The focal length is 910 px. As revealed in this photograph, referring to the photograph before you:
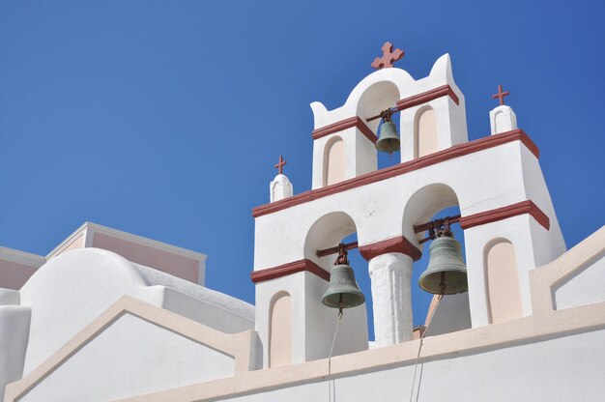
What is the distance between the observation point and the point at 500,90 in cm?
699

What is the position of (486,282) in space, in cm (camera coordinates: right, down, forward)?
(127, 56, 632)

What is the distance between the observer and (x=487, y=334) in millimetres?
5957

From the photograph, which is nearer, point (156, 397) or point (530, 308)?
point (530, 308)

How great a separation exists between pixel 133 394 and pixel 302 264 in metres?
1.87

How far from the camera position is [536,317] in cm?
583

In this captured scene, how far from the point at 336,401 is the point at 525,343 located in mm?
1431

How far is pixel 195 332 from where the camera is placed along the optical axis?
7496 mm

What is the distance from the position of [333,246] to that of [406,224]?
2.61 feet

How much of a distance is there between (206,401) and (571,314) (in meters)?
2.98

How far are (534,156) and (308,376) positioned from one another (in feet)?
7.58

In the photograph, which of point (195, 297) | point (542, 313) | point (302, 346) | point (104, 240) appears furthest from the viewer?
point (104, 240)

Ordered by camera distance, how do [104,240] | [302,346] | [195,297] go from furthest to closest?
[104,240]
[195,297]
[302,346]

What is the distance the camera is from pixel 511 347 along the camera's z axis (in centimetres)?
586

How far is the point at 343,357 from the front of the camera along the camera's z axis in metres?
6.53

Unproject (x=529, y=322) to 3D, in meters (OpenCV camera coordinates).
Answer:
(1.45, 0.77, 5.84)

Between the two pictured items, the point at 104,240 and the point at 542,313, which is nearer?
the point at 542,313

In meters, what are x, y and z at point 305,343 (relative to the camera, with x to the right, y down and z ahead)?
(0.03, 1.09, 6.98)

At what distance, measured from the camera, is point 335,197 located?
7.39 metres

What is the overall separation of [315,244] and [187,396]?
5.22 feet

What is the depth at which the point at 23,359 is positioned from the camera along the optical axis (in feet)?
31.2

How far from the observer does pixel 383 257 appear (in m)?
6.97
